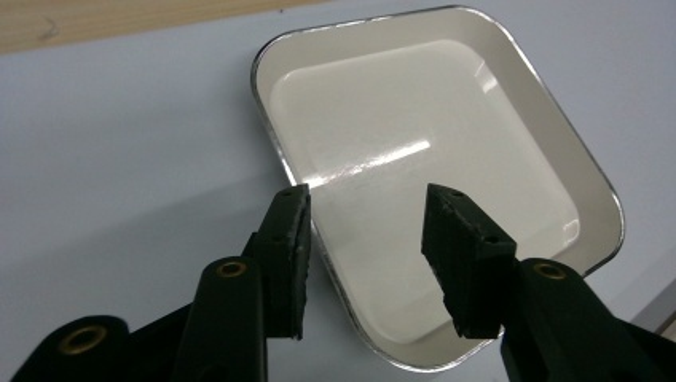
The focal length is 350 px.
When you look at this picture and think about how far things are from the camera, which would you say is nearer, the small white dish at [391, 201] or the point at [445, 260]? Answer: The point at [445, 260].
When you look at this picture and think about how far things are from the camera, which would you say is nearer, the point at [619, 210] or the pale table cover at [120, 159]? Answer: The pale table cover at [120, 159].
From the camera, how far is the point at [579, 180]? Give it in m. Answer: Around 0.191 m.
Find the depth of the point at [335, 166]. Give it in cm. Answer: Around 16.6 cm.
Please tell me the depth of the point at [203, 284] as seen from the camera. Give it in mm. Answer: Around 65 mm.
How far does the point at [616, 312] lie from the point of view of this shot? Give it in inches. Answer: Around 7.0 in.
